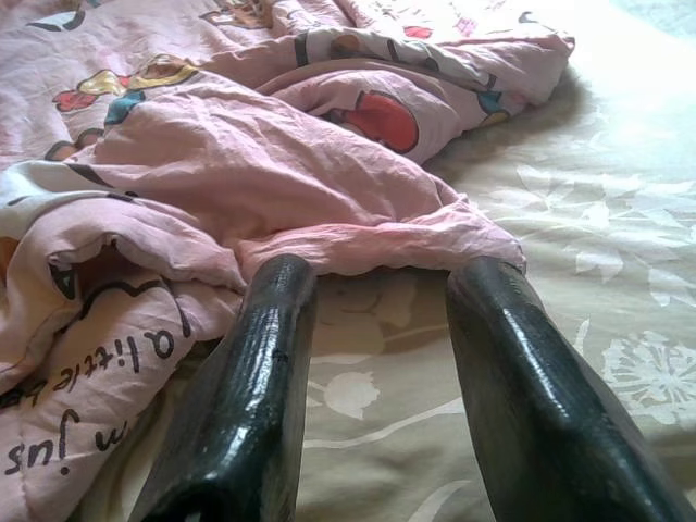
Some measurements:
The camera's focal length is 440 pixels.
Euclidean distance the spot at [380, 449] to the spot at [546, 352] (cm) = 16
Euclidean distance the spot at [281, 24] to the spot at [386, 214] (cm) = 45
Euclidean distance the spot at [65, 235] to the spot at [646, 293] (cm) = 34
measured depth of the spot at [380, 449] (cm) = 21
nearer to lens (the spot at [646, 293] / the spot at [25, 97]) = spot at [646, 293]
camera range to the spot at [386, 214] (cm) = 28
range to the spot at [546, 352] (cm) = 6
